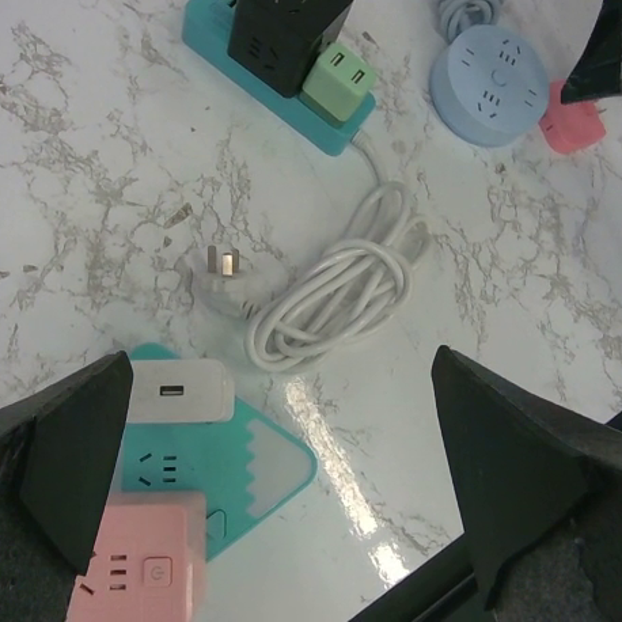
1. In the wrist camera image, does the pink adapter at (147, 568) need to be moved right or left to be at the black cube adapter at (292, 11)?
right
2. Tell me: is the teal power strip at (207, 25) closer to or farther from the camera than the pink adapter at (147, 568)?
farther
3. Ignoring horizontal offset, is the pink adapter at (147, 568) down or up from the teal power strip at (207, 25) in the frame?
down
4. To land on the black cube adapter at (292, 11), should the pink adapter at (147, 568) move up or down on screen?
up
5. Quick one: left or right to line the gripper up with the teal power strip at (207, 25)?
left
